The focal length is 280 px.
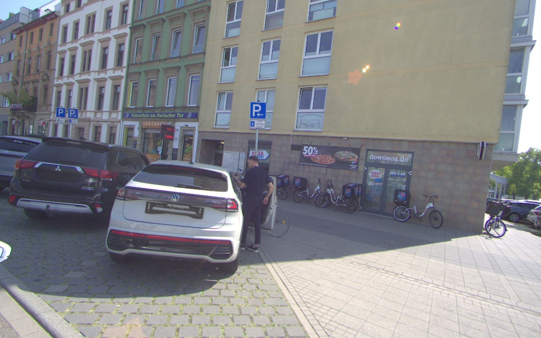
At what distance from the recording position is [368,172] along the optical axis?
12.6 meters

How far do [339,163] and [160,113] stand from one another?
46.1ft

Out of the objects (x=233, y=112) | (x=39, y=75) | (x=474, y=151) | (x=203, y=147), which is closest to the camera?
(x=474, y=151)

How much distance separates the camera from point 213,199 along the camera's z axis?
133 inches

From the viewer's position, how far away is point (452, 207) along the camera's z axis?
1079 centimetres

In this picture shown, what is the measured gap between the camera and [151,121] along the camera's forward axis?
20918mm

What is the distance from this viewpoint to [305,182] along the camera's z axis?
13.8m

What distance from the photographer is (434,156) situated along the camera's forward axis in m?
11.2

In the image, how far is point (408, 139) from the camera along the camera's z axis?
38.2ft

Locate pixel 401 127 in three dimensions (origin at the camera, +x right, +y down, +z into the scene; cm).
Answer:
(549, -199, 1176)

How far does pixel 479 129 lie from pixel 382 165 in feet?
11.9

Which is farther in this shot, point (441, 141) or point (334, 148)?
point (334, 148)

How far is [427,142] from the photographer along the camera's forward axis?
446 inches

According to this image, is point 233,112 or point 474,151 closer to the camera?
point 474,151

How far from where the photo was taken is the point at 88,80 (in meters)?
25.9

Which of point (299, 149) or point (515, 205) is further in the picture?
point (515, 205)

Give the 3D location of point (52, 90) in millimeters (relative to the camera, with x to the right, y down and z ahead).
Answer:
(-24102, -9124, 30534)

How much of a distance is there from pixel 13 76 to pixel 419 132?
161 feet

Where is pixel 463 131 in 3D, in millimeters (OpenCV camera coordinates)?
(7341, -1651, 10618)

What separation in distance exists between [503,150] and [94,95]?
1221 inches

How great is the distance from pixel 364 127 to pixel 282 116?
438cm

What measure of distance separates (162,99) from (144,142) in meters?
3.78

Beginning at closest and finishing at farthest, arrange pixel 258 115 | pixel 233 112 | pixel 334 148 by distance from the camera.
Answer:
pixel 258 115, pixel 334 148, pixel 233 112
